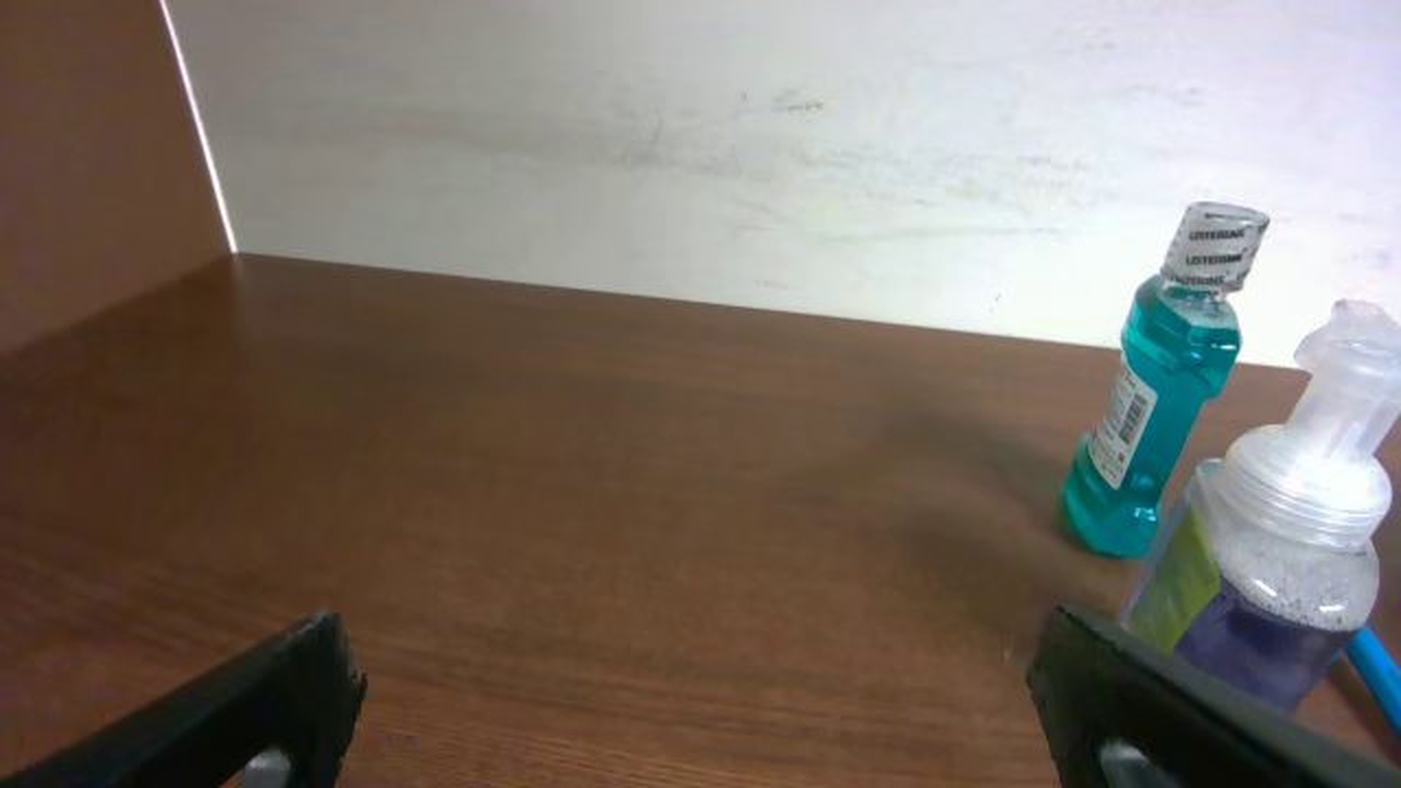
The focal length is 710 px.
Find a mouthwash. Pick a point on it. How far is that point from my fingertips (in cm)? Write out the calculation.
Where the fingertips would meet: at (694, 647), depth ≈ 9.5 cm
Mouthwash: at (1159, 381), depth ≈ 32.5 cm
Forward = object depth − fingertip depth = 32.5 − 9.5 = 23.0 cm
Right of the fingertips ≈ 21.2 cm
Down from the fingertips ≈ -4.0 cm
Distance = √(forward² + right² + down²) = √(23.0² + 21.2² + (-4.0)²) = 31.5 cm
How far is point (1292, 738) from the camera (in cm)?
6.0
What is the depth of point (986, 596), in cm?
34.3
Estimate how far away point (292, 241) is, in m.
0.68
